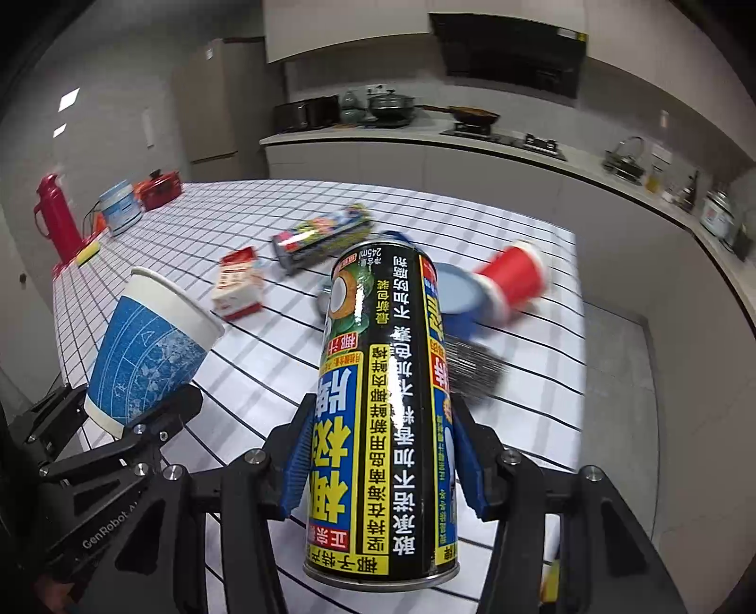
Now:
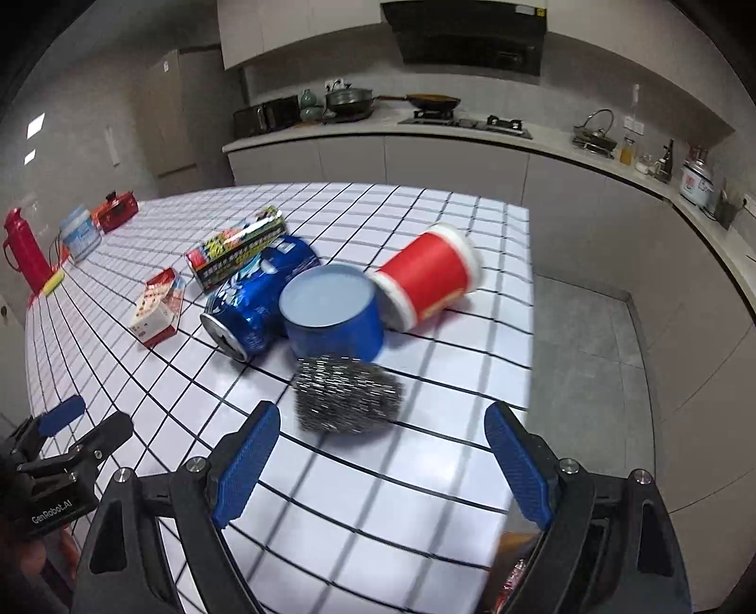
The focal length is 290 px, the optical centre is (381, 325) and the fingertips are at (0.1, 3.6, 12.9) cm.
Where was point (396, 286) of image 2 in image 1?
[494, 286]
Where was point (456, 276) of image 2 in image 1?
[532, 283]
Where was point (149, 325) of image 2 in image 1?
[237, 299]
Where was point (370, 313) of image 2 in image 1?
[476, 306]
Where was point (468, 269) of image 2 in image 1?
[541, 279]
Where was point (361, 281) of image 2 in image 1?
[463, 279]
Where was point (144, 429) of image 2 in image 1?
[233, 401]
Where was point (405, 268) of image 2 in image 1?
[498, 273]
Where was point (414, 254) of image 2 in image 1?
[505, 263]
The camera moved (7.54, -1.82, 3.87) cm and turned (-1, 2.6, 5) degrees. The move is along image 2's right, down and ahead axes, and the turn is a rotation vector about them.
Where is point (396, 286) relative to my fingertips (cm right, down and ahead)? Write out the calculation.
Same point in image 1: (494, 286)
Lens distortion: too large to triangulate
Depth: about 20.6 cm
Right of the camera = (x - centre x) * depth / focal length = (396 - 381) * 20.6 / 290 = 1.1 cm
Down from the camera = (y - centre y) * depth / focal length = (286 - 325) * 20.6 / 290 = -2.8 cm
Offset = (right, down, depth) - fingertips = (1.1, -2.8, 20.6) - (0.1, 3.6, 12.9) = (1.0, -6.4, 7.7) cm
Between the fingers? no
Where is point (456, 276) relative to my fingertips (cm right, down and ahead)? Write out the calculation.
Same point in image 1: (532, 283)
Lens distortion: too large to triangulate
Depth: about 21.7 cm
Right of the camera: about 5.8 cm
Down from the camera: about -3.8 cm
Offset = (right, down, depth) - fingertips = (5.8, -3.8, 21.7) - (0.1, 3.6, 12.9) = (5.7, -7.4, 8.8) cm
Between the fingers? no
